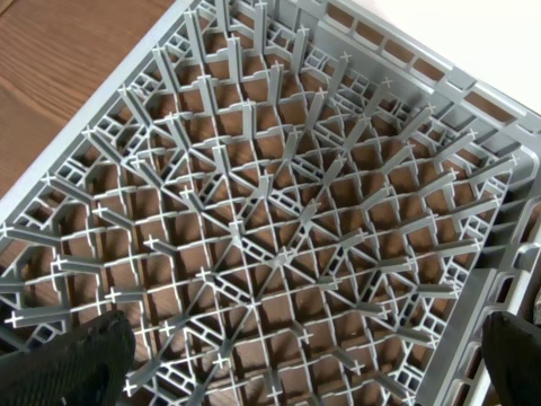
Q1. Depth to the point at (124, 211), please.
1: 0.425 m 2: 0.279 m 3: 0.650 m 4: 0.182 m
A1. 1: 0.425 m

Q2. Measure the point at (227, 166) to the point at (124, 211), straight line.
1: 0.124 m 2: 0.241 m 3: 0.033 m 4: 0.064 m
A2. 1: 0.124 m

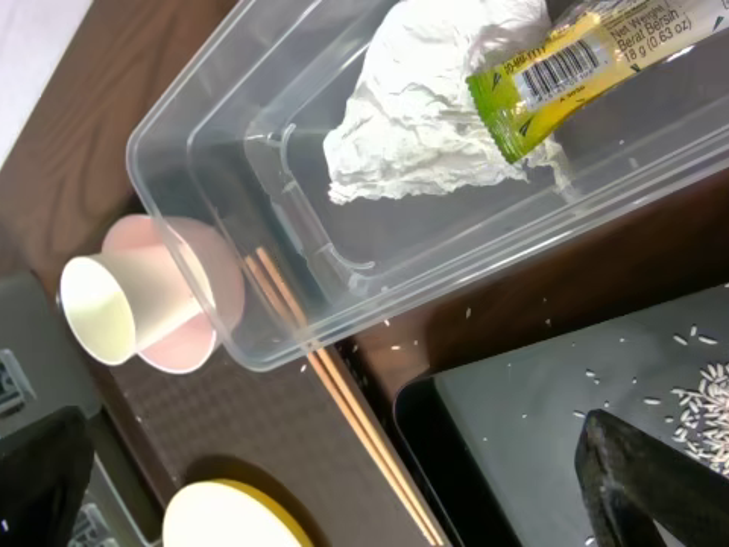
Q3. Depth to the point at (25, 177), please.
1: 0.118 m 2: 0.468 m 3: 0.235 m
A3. 2: 0.468 m

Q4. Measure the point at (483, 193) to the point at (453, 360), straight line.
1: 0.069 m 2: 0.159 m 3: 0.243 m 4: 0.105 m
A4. 4: 0.105 m

